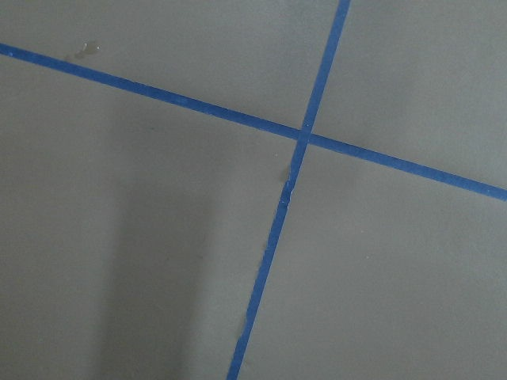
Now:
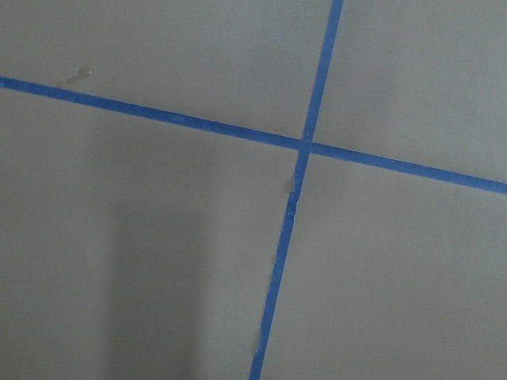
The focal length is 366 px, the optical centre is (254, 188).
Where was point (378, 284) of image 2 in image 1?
[365, 278]
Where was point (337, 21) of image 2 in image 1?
[344, 15]
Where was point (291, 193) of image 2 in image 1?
[286, 182]
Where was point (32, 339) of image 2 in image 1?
[22, 306]
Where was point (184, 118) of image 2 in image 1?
[186, 100]
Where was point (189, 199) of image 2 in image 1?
[186, 180]
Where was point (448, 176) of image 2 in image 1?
[443, 177]
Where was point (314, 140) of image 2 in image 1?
[313, 131]
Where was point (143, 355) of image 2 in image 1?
[130, 331]
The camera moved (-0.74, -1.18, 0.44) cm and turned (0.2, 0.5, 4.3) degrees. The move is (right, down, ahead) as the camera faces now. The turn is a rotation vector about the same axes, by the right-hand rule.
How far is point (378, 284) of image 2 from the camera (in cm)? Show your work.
Match in image 1: (365, 278)
Lens distortion: small
Corrected for the turn = (365, 278) rotated by (-0.2, -0.5, -4.3) degrees = (368, 271)
Disparity in y = 271 - 284 = -13 px
Pixels from centre = 271 - 188 = 83 px
Depth = (focal length × move down - pixels from centre × move ahead) / disparity = (366 × (-1.18) - 83 × 0.44) / (-13) = (-431.88 - 36.52) / (-13) = -468.4 / (-13) = 36.0 cm
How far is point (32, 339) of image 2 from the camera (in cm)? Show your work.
Match in image 1: (22, 306)
Lens distortion: small
Corrected for the turn = (22, 306) rotated by (-0.2, -0.5, -4.3) degrees = (27, 325)
Disparity in y = 325 - 339 = -14 px
Pixels from centre = 325 - 188 = 137 px
Depth = (focal length × move down - pixels from centre × move ahead) / disparity = (366 × (-1.18) - 137 × 0.44) / (-14) = (-431.88 - 60.28) / (-14) = -492.16 / (-14) = 35.2 cm
